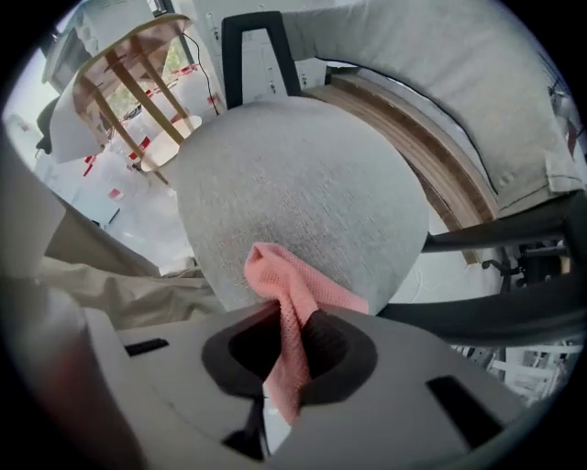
- Between the point at column 408, row 153 and the point at column 404, row 155, how far is it, in centimeters? No need to be exact.
- ~5 cm.
- Depth-wise, which is further back, the point at column 222, row 318 or the point at column 397, row 143?
- The point at column 397, row 143.
- What is the depth value of the point at column 396, row 144, in centimeters? No need to be exact.
- ~63 cm.
- Tell me how far into the scene the point at column 404, row 155 sits, measured from the camera. Give it in centimeters. No need to be exact.
- ~61 cm.
- Give me the range from the camera to the point at column 408, row 153. Give it in centimeters. No need to be exact.
- ~61 cm.
- Check if the point at column 379, row 117 is closer to camera than the point at column 407, row 154. (Y/N)
- N.
- What is the true 3D distance from the point at column 407, row 154 to the point at column 397, row 143, in centimeters? No need to be exact.
- ~9 cm.
